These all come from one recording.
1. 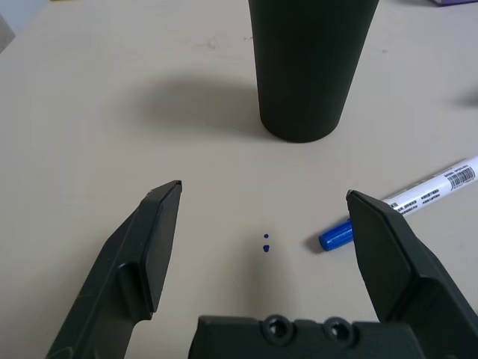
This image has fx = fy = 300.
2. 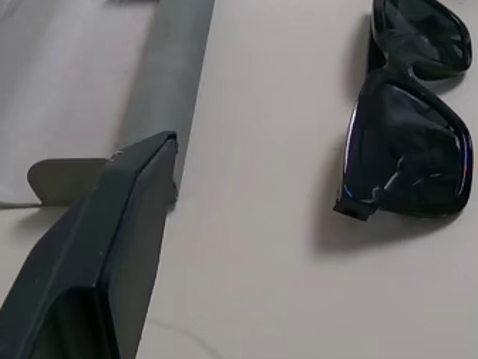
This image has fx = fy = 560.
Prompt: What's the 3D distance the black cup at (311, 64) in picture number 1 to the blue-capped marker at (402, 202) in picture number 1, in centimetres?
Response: 9.9 cm

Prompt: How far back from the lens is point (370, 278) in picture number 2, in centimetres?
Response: 21.0 cm

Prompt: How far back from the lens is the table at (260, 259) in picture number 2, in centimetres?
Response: 22.0 cm

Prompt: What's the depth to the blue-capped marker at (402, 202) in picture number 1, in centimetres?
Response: 17.5 cm

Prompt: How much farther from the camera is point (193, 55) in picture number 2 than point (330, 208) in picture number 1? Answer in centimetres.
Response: 7.6 cm

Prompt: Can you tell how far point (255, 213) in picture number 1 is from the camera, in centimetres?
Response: 20.0 cm

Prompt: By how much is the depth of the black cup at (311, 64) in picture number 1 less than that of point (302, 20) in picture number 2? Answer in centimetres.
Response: 13.0 cm

